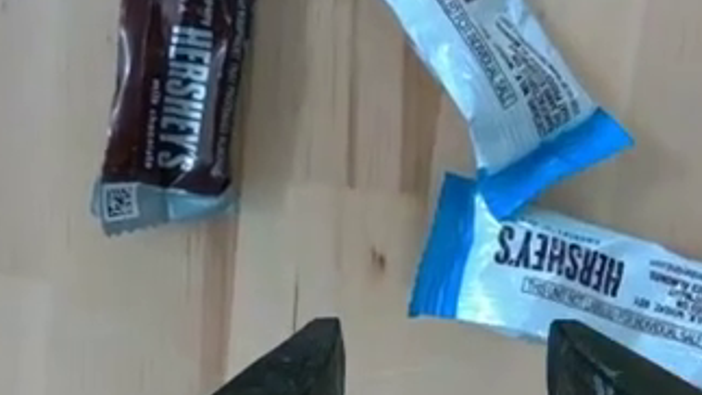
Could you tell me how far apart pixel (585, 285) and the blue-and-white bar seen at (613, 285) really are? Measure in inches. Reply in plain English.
The blue-and-white bar seen at (613, 285) lies at a distance from pixel (585, 285) of about 0.3 in.

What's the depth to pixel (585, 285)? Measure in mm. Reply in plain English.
Pixel (585, 285) lies at roughly 151 mm from the camera.

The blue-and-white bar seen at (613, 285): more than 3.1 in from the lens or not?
Yes.

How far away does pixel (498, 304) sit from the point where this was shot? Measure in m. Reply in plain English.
The camera sees pixel (498, 304) at a depth of 0.150 m.

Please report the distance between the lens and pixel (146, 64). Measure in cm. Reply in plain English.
Pixel (146, 64) sits 14.9 cm from the camera.

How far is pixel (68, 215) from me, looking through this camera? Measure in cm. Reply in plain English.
Relative to the camera, pixel (68, 215) sits at a depth of 16.7 cm.

